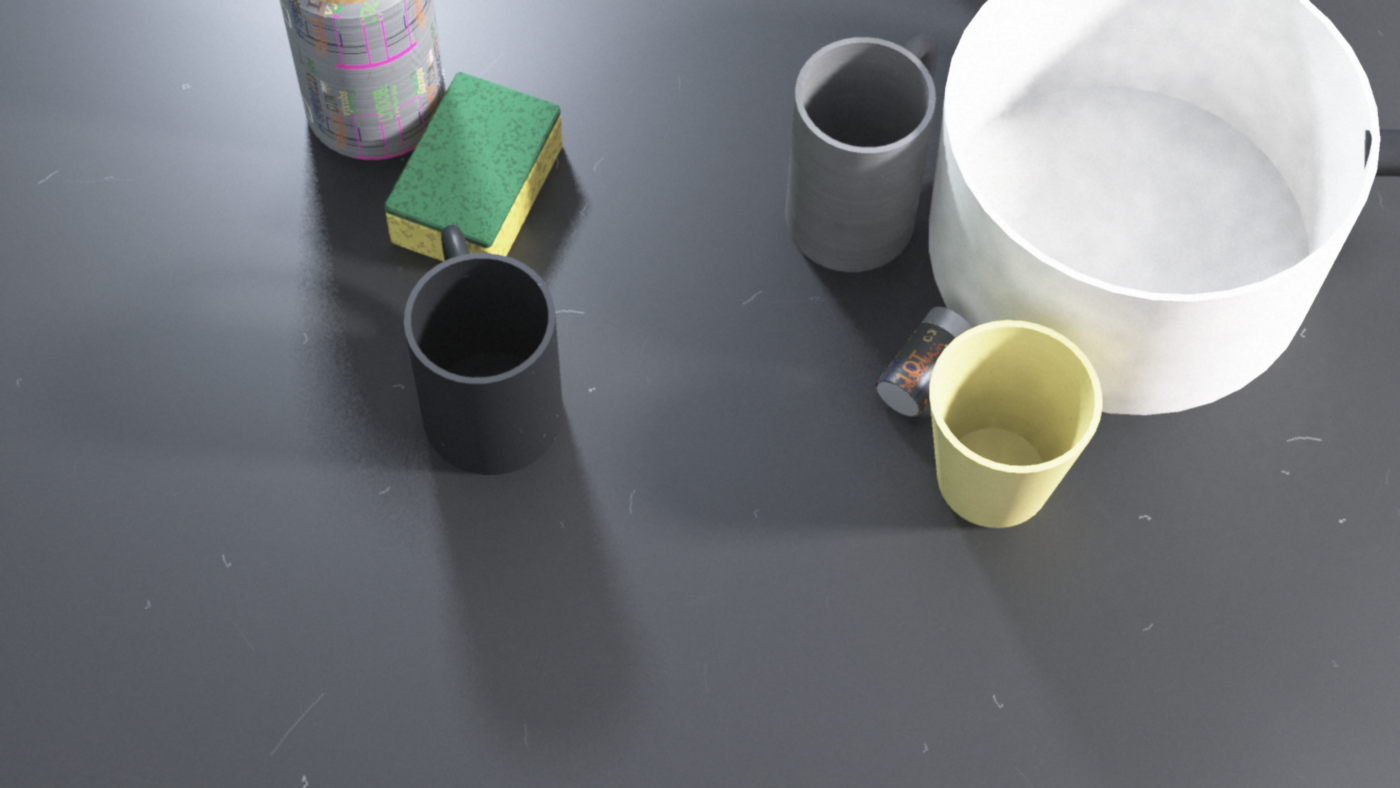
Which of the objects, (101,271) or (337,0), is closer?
(337,0)

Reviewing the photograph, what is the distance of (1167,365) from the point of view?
112.8 cm

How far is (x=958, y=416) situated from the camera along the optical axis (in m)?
1.146

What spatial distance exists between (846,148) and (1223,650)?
0.951 feet

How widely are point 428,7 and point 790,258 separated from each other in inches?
8.56

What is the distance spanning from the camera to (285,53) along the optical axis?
4.164 feet

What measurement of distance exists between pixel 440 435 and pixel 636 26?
272mm

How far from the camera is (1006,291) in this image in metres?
1.126

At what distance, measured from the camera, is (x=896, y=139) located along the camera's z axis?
3.946ft

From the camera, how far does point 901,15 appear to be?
1.286 meters

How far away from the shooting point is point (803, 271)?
47.66 inches

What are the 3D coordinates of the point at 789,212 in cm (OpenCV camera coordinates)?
(4.5, -9.0, 120.7)

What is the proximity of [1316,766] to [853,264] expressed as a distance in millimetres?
328

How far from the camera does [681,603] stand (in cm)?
112.6

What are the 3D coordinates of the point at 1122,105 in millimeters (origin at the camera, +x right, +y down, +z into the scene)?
(219, -150, 1255)

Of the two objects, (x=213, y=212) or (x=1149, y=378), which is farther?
(x=213, y=212)

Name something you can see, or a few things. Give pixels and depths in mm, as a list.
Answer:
- sponge (475,168): 1195 mm

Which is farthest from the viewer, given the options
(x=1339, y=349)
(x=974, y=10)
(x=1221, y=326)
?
(x=974, y=10)
